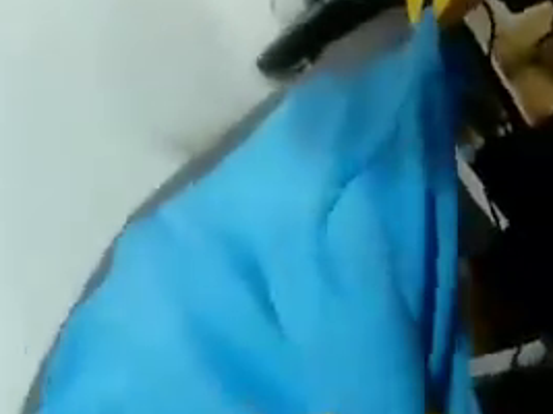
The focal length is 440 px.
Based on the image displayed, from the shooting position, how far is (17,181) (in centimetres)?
74.9

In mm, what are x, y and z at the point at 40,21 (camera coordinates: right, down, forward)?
(-586, -433, 872)

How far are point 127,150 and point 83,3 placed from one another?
0.430 m

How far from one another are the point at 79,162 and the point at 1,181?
18.8cm

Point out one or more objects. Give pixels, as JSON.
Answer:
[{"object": "blue cloth", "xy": [297, 305]}]

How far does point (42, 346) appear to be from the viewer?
2.205 ft

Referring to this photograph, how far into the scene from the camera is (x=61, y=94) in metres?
0.874

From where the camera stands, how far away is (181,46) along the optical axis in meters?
1.180

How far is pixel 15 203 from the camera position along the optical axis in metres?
0.732

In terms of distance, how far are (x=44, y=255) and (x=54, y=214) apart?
0.087 meters

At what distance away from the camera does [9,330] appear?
639 millimetres

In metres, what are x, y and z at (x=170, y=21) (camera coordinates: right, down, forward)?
(-0.328, -0.534, 1.180)

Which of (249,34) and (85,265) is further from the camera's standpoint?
(249,34)

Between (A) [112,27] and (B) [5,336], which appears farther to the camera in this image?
(A) [112,27]

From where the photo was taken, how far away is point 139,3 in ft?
3.661

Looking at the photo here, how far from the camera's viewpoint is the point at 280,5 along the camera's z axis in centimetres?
160.7

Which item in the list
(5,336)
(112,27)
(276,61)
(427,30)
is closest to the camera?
(427,30)

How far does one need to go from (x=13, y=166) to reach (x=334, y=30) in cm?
97.4
